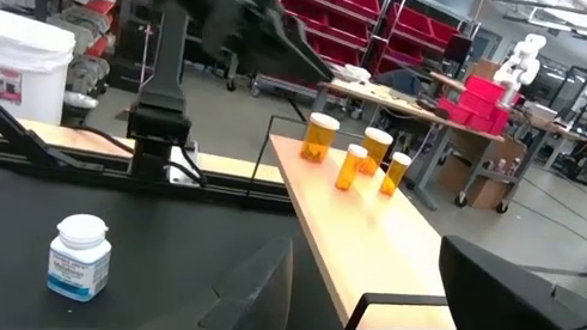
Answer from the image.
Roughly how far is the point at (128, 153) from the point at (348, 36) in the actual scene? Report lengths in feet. Roughly 13.3 feet in a straight line.
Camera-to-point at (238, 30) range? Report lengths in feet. The depth is 1.2 feet.
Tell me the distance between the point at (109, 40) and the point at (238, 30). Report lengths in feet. Close to 11.3 feet.
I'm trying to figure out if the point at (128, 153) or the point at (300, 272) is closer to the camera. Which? Should be the point at (300, 272).
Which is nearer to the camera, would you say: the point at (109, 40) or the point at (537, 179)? I'd say the point at (109, 40).
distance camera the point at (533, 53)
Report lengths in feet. Roughly 9.7 feet from the viewpoint.
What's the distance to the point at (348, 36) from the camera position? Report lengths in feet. Looks like 14.4 feet.
